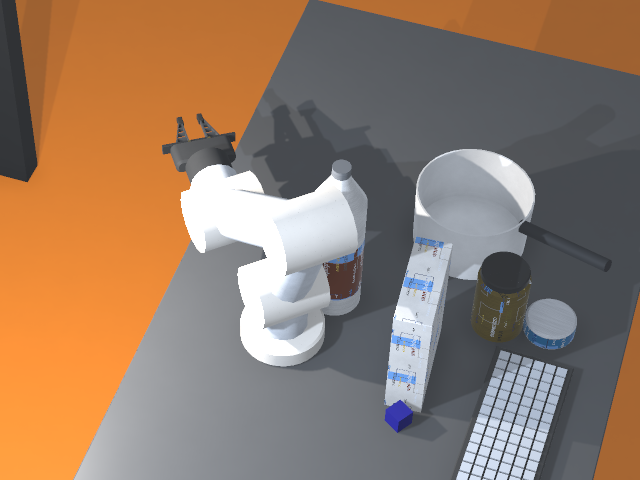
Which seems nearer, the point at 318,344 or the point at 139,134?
the point at 318,344

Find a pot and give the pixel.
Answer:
(483, 208)

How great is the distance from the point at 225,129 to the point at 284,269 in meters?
1.557

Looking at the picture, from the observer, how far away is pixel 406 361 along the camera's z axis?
8.400 feet

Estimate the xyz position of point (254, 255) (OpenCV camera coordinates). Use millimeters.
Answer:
(-111, 26, 2852)

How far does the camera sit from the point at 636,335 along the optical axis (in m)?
3.569

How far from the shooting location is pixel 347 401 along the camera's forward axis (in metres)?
2.659

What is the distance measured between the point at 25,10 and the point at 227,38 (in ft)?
1.686

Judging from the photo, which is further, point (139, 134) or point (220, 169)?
point (139, 134)

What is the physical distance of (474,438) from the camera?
2600mm

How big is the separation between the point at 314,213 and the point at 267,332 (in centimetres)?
34.9

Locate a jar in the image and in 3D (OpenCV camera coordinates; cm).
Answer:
[501, 296], at (28.7, 8.9, 265.4)

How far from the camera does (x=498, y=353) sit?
2.714 meters

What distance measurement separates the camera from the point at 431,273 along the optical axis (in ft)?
8.371

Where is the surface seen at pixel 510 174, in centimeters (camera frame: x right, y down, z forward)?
(32.7, -11.2, 287.8)

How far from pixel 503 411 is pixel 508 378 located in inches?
2.50

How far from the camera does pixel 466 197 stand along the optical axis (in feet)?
9.684

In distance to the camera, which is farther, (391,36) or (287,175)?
(391,36)

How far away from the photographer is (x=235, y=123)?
394.7 centimetres
